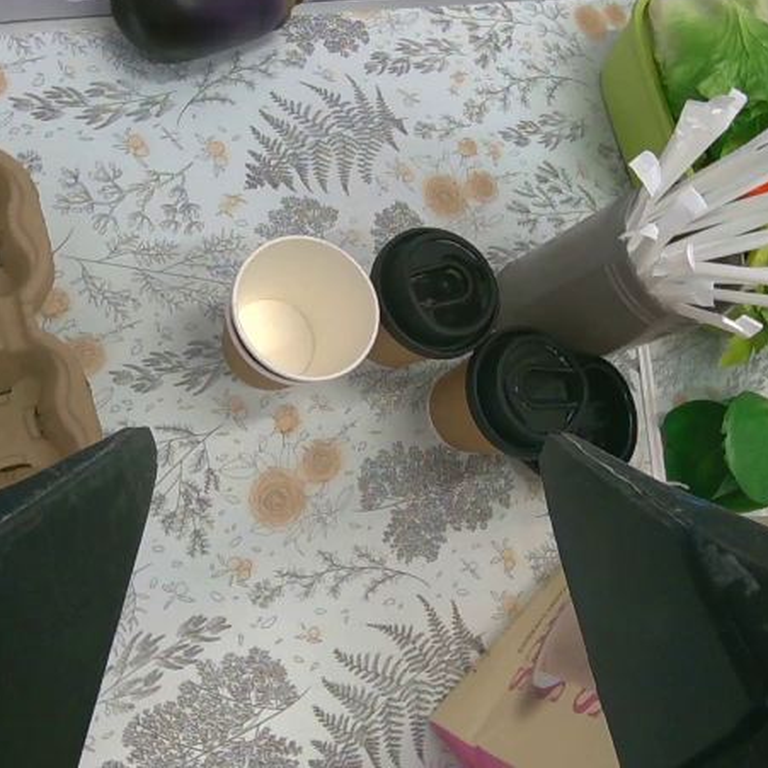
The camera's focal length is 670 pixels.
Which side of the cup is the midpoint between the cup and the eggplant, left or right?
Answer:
Left
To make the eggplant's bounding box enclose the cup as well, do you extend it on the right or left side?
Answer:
Right
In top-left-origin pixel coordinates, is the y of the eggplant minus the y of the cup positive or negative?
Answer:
Negative
